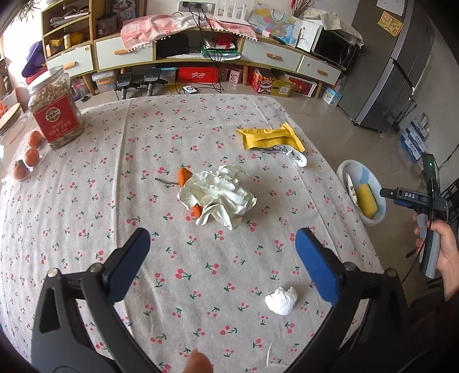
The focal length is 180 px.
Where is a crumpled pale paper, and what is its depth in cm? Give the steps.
Position in the image: (217, 195)
Edges: (201, 171), (238, 223)
Size in pixels = sqrt((238 - 201)^2 + (223 - 171)^2) = 64 px
Real size: about 7.2 cm
Depth = focal length * real size / size in pixels = 180 * 7.2 / 64 = 20.2 cm
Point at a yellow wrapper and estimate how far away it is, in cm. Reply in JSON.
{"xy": [270, 137], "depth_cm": 31.0}
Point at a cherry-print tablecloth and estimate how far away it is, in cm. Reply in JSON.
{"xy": [86, 214], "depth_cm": 18.7}
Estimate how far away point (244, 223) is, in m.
0.228
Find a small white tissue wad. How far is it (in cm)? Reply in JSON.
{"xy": [281, 300], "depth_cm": 15.7}
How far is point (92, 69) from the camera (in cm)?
70.5
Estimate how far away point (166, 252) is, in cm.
19.0
